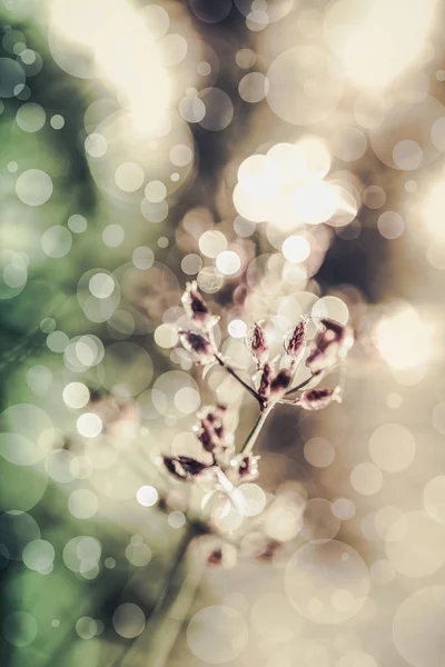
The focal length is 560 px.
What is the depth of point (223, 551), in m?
0.062
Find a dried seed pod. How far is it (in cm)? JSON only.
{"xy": [211, 428], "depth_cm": 4.8}
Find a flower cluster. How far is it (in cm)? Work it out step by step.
Position in the image: (257, 387)
Opposite edges: (179, 478), (324, 318)
Size in pixels = sqrt((324 - 179)^2 + (478 - 318)^2) = 216 px
Real size ≈ 1.9 cm
Depth = focal length * real size / size in pixels = 560 * 1.9 / 216 = 4.9 cm
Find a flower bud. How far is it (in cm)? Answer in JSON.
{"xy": [329, 346], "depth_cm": 4.7}
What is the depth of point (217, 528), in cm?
5.9
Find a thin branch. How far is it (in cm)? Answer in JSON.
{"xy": [238, 378], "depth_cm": 4.7}
